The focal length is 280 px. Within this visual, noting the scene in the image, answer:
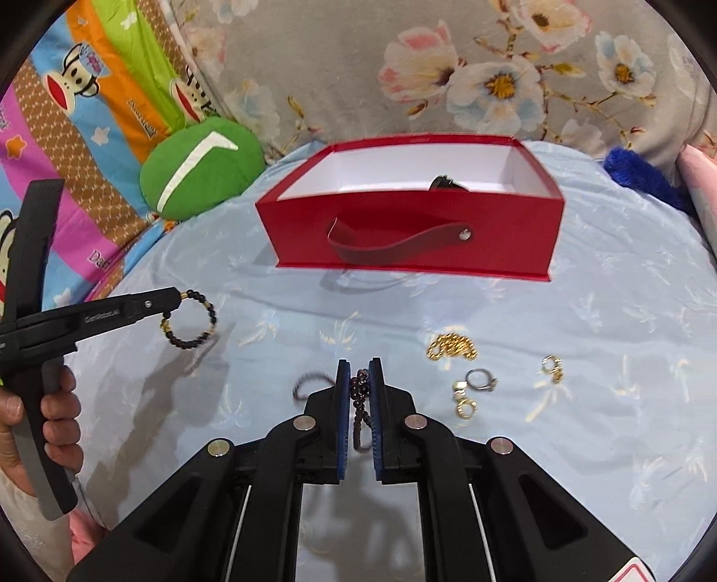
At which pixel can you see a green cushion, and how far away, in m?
[202, 170], 0.584 m

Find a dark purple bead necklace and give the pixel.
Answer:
(361, 403)

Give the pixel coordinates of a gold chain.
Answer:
[451,347]

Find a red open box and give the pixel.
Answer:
(403, 233)

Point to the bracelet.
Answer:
(191, 320)

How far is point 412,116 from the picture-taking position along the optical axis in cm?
52.3

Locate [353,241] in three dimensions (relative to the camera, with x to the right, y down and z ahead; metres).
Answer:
(-0.008, -0.060, 0.278)

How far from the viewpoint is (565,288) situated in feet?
0.753

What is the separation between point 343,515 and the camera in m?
0.138

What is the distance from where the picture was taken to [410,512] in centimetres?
13.3

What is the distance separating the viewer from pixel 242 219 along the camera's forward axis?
0.502 metres

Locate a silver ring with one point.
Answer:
(481, 381)

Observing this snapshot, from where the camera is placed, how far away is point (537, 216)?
20.3 centimetres

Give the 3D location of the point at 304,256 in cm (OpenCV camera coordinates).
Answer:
(-6.7, -5.4, 32.7)

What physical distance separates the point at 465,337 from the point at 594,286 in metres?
0.173

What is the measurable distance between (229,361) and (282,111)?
0.631 metres

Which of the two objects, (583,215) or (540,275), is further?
(583,215)

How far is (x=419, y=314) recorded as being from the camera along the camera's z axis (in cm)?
24.8

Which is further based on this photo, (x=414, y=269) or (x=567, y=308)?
(x=414, y=269)

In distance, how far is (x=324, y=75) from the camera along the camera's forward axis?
0.467 meters

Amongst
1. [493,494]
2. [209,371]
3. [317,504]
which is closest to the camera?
[493,494]

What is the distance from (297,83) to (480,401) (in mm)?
704

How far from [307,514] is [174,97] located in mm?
935
